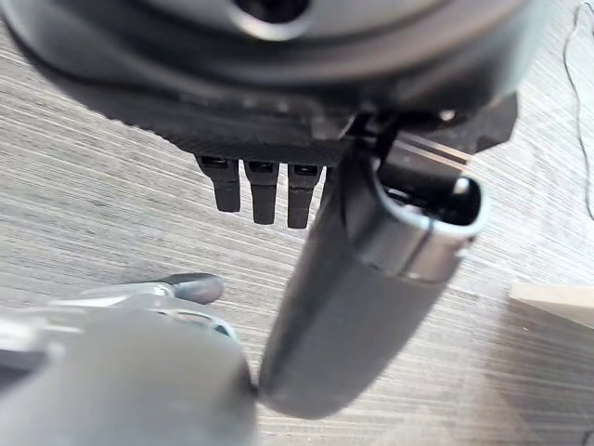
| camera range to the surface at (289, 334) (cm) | 8 |
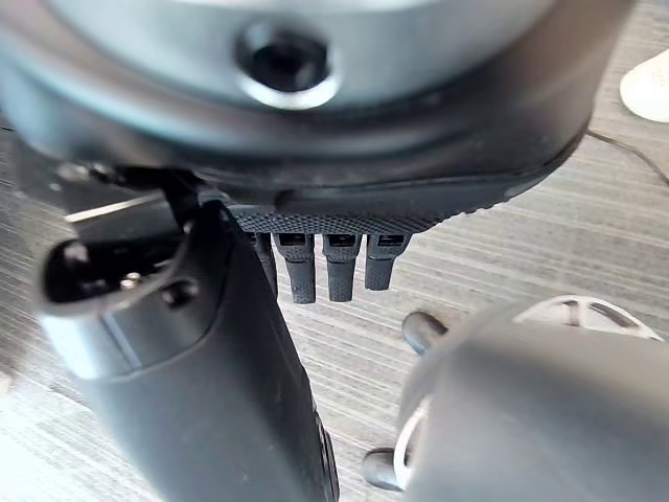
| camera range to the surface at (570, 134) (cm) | 6 |
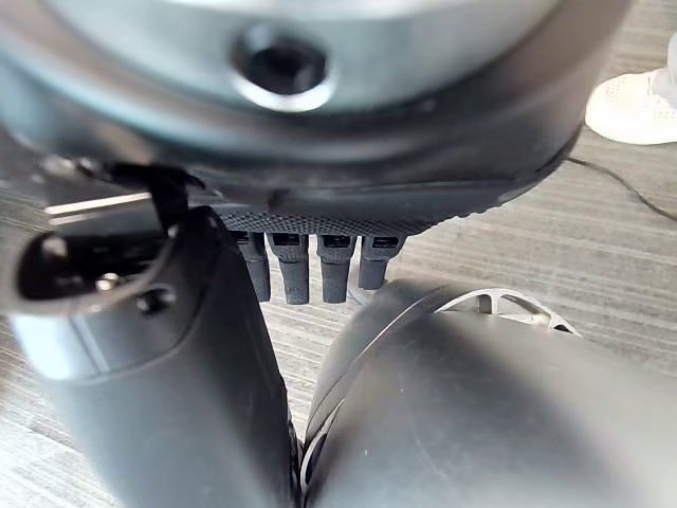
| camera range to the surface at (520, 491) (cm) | 6 |
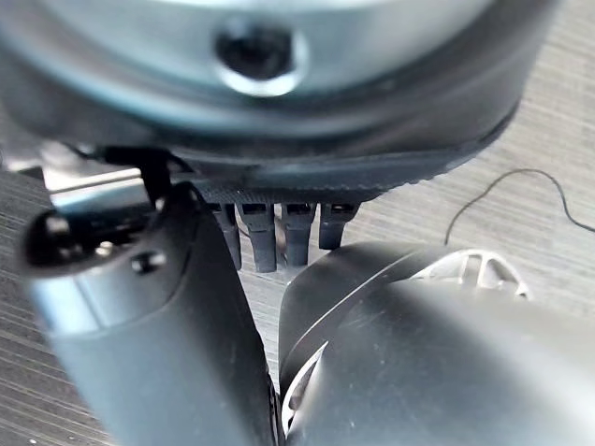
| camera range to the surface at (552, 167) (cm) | 69 |
